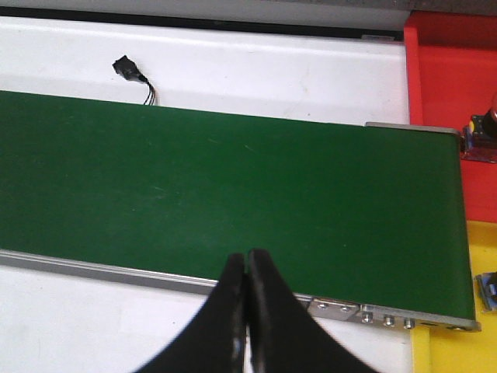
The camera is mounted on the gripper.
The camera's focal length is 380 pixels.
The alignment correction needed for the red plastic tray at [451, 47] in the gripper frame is 9 inches right and 2 inches up.
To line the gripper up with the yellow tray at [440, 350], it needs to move 6 inches right.
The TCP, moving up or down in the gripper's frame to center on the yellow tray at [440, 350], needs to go 7 inches down.
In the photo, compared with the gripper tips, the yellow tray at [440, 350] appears lower.
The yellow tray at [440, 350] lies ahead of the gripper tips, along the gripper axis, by 6 inches.
